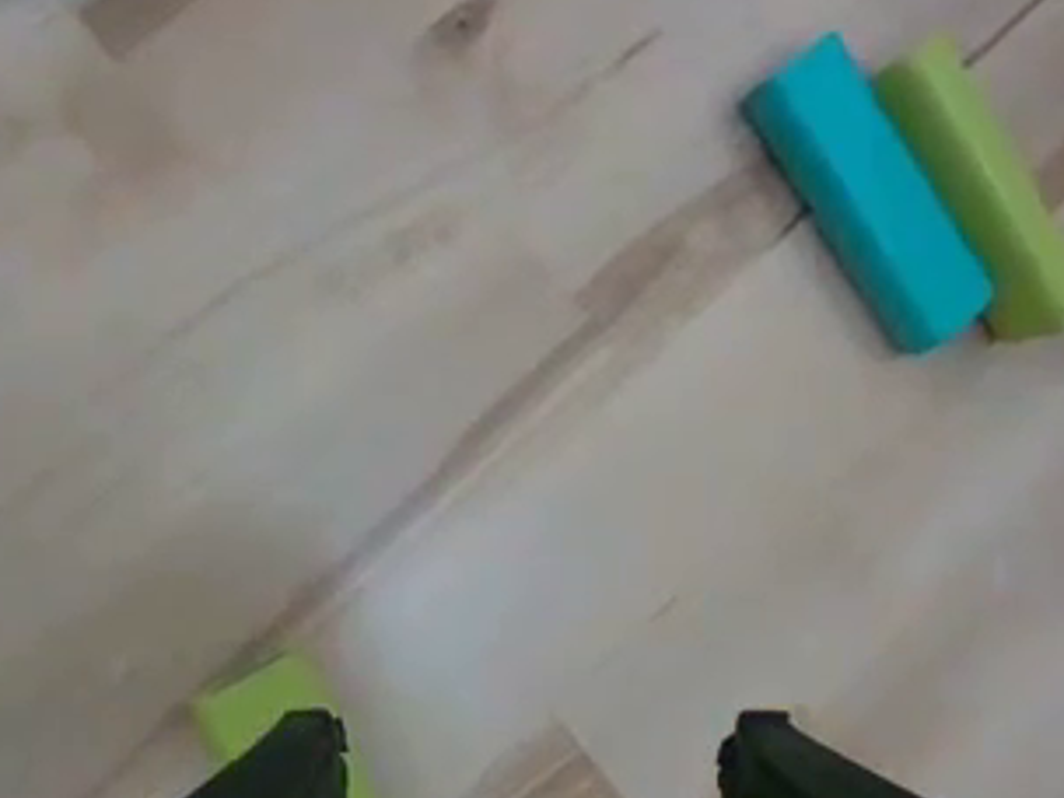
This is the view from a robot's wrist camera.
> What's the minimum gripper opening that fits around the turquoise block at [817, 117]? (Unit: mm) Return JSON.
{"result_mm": 26}
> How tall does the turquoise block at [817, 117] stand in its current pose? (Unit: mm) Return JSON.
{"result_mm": 16}
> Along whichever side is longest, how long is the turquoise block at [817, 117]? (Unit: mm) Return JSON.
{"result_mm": 74}
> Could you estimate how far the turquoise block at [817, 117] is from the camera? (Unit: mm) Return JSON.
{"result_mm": 258}
